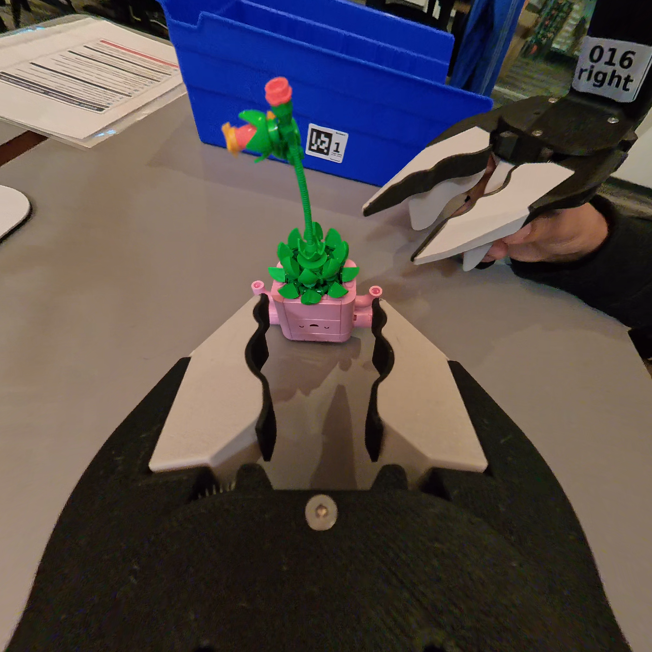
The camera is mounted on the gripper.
Depth reading at the point at (528, 256)? Tell me briefly.
=> Around 256 millimeters.
Let me know the depth of the point at (19, 294). Tell me briefly.
=> Estimated at 172 millimeters.
What is the depth value of the point at (569, 26)? Tell me briefly.
=> It's 4135 millimeters away.
Which sits closer to the camera, the point at (432, 43) or the point at (599, 213), in this frame? Tell me briefly.
=> The point at (599, 213) is closer to the camera.
Is the point at (108, 454) less than 27 millimeters away from where the picture was taken? Reply YES or NO.
=> NO.
Estimate how far the point at (461, 136) lies from the point at (528, 256) in the physical scene. Tell me briefly.
=> The distance is about 134 millimeters.
What's the depth of the point at (461, 136) in this frame? Tell me briefly.
=> I'd estimate 187 millimeters.
how far between the point at (19, 294) and the point at (432, 43)
Tell me briefly.
=> ~508 millimeters
